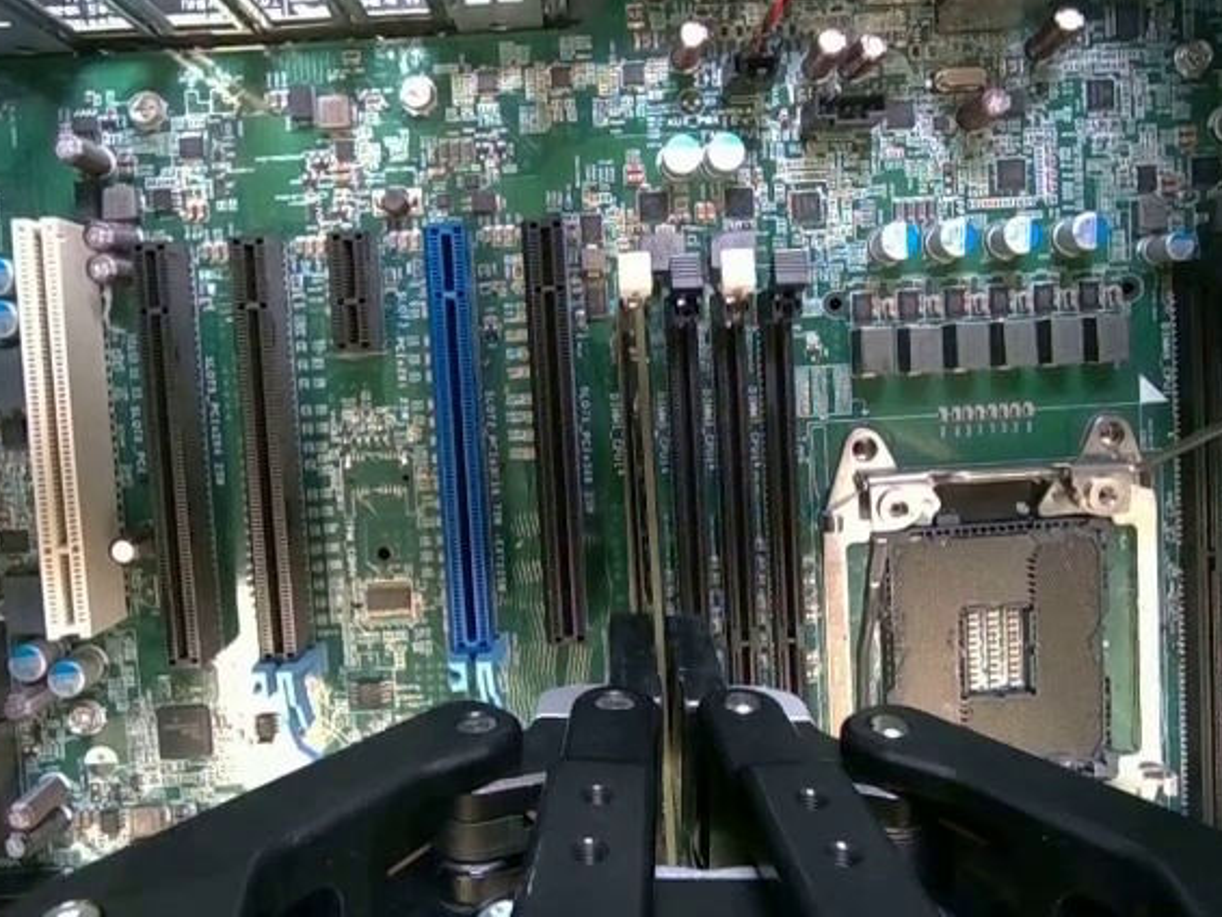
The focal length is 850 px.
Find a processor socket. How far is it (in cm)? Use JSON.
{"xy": [995, 628], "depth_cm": 19.0}
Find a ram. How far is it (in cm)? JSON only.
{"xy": [645, 485], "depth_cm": 18.7}
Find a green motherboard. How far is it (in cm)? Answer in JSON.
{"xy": [375, 509], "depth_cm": 18.9}
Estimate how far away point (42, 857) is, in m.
0.189
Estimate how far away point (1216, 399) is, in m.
0.189
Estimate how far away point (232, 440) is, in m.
0.187
